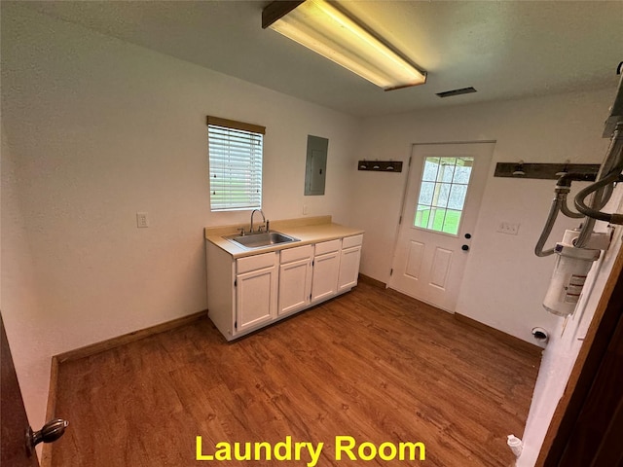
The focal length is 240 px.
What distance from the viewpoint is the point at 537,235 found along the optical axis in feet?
7.35

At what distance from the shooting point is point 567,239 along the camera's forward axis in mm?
1108

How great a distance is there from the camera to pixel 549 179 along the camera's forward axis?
85.2 inches

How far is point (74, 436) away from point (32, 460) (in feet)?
3.94

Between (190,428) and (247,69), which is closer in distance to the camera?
(190,428)

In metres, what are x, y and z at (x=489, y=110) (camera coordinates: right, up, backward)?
(1.78, 1.23, -2.42)

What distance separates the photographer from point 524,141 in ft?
7.43

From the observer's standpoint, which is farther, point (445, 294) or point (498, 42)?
point (445, 294)

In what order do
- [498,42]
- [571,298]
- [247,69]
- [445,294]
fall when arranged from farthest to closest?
[445,294] > [247,69] > [498,42] > [571,298]

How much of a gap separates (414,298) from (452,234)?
968 mm

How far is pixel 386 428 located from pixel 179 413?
1.32m

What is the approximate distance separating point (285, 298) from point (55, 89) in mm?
2270

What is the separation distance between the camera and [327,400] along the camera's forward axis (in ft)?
5.56

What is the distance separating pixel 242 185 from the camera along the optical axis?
8.26 feet

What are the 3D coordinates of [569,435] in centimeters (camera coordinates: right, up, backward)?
(55, -43, -52)

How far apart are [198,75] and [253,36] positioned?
769mm

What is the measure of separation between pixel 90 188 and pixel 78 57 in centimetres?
83

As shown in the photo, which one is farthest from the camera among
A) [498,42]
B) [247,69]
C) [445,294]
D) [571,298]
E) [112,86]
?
[445,294]

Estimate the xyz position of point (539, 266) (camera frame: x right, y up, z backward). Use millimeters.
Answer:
(2131, -304, -2254)

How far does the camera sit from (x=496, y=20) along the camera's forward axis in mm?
1236

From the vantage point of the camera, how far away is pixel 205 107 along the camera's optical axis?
2.11m

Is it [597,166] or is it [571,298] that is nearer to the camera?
[571,298]

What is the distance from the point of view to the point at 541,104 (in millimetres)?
2145
